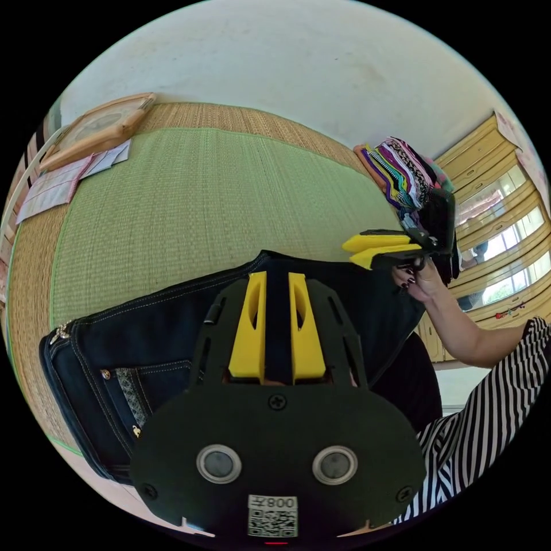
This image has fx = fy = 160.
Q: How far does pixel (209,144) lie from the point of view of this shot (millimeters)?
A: Its depth is about 350 millimeters.
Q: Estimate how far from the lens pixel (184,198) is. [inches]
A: Somewhere near 10.9 inches.
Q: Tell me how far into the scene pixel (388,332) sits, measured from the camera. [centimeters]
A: Around 37.4 centimeters.
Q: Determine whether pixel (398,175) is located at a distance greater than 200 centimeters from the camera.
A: no
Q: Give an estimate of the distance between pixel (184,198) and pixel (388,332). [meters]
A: About 0.598 meters.
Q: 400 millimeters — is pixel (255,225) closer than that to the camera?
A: yes
